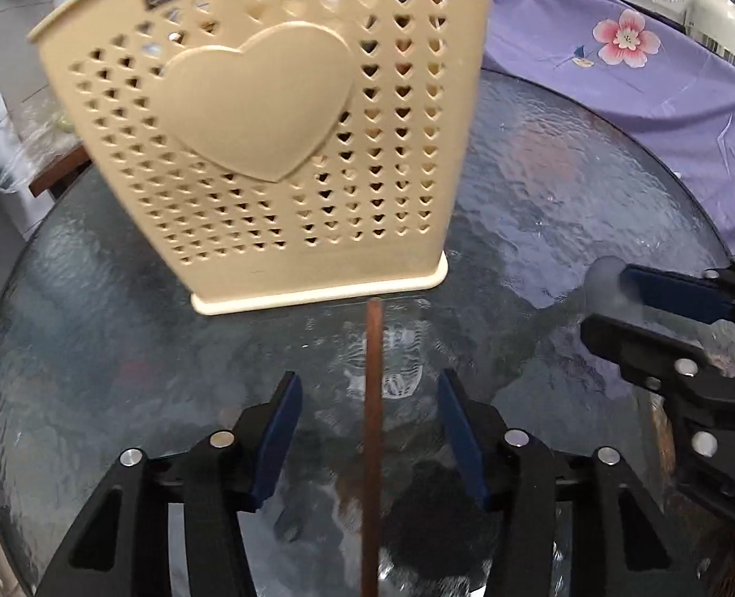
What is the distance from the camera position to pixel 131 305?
166 mm

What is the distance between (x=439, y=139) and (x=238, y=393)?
0.13 m

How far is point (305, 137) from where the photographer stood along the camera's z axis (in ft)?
0.28

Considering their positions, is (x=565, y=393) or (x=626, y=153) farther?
(x=626, y=153)

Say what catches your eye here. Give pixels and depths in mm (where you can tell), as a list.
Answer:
- round glass table (557, 200)
- cream perforated utensil holder (266, 136): 84 mm

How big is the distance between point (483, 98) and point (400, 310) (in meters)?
0.31

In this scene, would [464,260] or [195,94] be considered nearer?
[195,94]

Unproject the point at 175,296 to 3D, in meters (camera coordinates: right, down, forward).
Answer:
(-0.112, -0.001, 0.168)

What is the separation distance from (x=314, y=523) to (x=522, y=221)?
197 millimetres

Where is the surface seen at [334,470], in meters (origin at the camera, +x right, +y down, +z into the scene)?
(-0.013, 0.067, 0.114)

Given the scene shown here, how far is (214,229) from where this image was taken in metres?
0.12

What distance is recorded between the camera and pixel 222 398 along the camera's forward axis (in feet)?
0.43

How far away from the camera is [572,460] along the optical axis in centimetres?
7.0

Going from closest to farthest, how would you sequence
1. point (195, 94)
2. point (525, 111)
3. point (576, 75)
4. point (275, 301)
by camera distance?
1. point (195, 94)
2. point (275, 301)
3. point (525, 111)
4. point (576, 75)

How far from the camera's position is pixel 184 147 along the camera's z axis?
0.08 metres

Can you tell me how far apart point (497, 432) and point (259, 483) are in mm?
66

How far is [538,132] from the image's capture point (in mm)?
261

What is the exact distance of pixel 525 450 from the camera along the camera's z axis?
0.235ft
